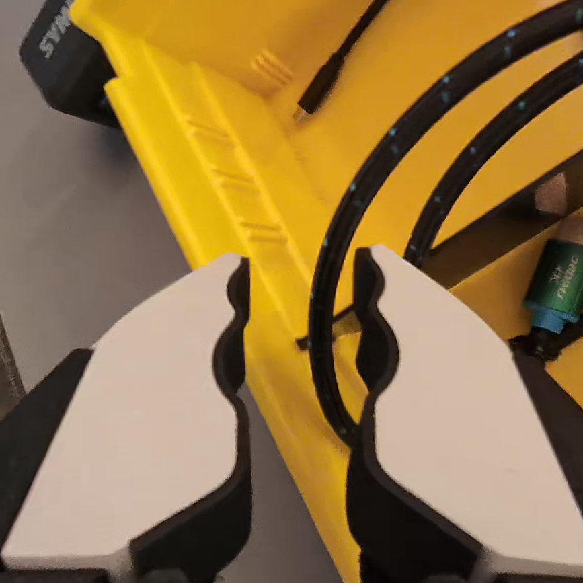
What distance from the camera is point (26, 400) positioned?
3.32 inches

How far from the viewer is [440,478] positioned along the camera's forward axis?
0.234ft

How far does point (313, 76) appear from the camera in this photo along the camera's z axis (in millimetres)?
260

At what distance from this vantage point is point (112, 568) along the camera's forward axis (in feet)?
0.20

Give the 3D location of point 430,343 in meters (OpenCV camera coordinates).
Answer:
(0.025, 0.009, 0.095)

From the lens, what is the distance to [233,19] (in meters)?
0.22

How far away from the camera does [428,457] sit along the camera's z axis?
74 mm

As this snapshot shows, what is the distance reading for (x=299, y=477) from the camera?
0.15 m

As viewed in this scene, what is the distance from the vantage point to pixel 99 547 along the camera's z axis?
0.06 meters

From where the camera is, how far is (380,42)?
0.794 feet
